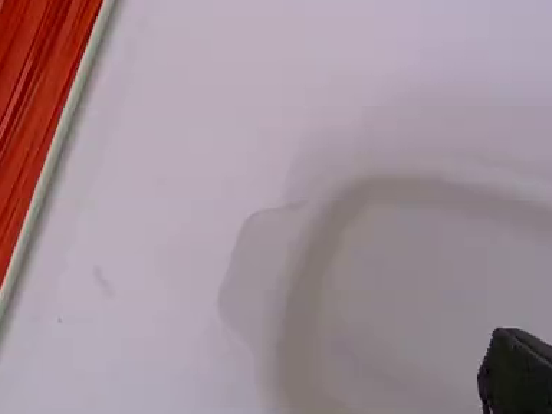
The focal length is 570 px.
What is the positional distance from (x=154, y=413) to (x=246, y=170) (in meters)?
0.137

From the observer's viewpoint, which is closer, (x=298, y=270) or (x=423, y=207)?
(x=298, y=270)

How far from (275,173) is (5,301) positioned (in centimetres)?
17.0

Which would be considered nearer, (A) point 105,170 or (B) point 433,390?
(B) point 433,390

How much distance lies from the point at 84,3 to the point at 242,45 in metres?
0.097

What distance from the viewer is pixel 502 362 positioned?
0.316 ft

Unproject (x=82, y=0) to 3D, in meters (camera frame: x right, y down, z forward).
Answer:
(-0.113, -0.121, 0.312)

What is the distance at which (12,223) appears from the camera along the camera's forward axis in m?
0.314

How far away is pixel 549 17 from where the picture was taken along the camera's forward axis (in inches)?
11.42

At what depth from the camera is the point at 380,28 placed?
0.300 metres

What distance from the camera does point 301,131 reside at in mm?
301

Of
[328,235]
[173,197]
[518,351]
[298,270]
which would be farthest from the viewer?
[173,197]

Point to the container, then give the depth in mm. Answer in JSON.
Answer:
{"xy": [472, 298], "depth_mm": 283}

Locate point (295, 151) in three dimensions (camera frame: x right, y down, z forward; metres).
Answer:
(0.010, -0.030, 0.301)

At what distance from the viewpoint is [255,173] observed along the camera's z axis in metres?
0.303

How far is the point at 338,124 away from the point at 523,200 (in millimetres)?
96

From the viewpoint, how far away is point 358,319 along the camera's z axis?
0.949 ft

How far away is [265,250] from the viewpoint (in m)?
0.257
